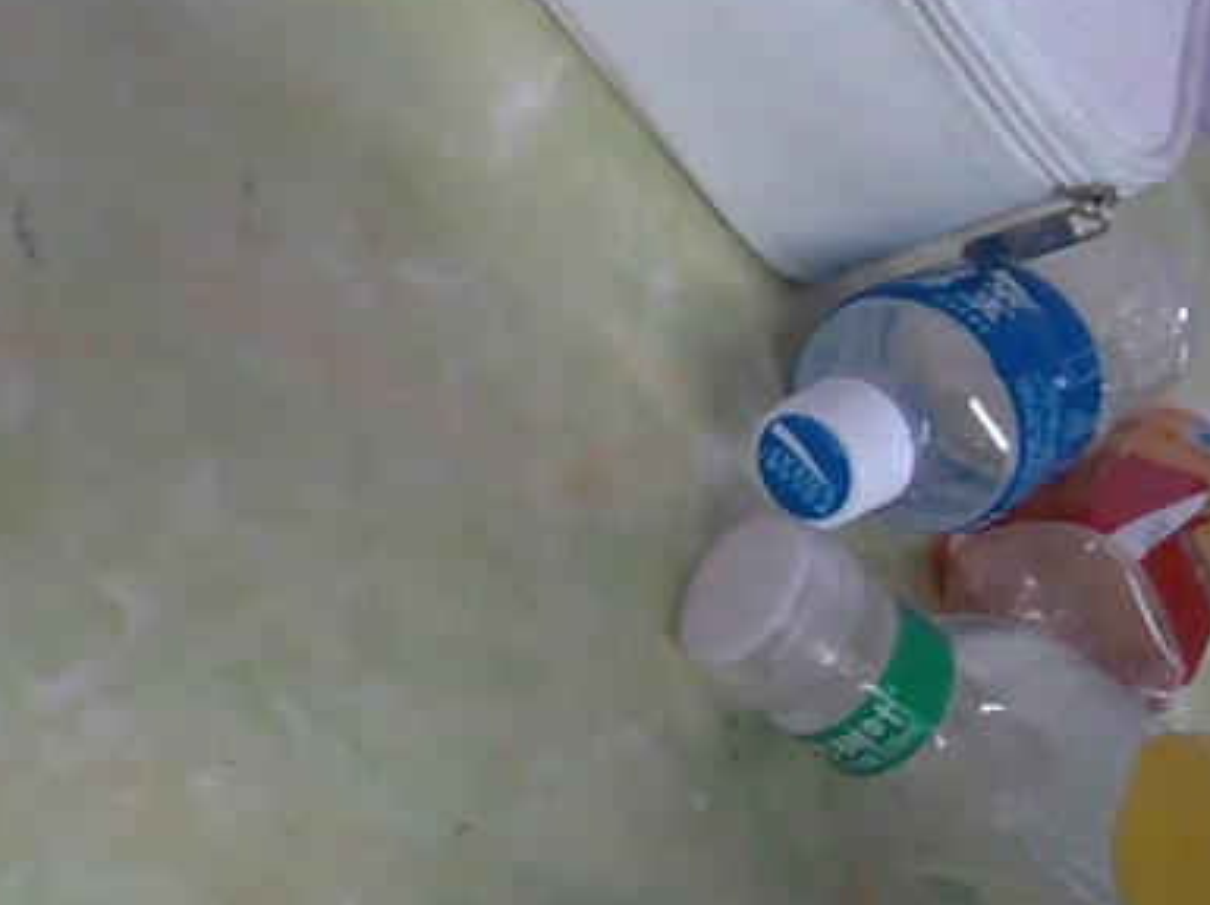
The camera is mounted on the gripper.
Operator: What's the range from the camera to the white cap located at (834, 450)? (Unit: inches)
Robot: 10.5 inches.
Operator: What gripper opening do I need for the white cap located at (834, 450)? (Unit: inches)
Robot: 1.4 inches.
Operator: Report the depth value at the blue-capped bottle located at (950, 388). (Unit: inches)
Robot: 11.1 inches.
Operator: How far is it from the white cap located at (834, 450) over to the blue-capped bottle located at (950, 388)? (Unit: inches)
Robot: 1.5 inches.
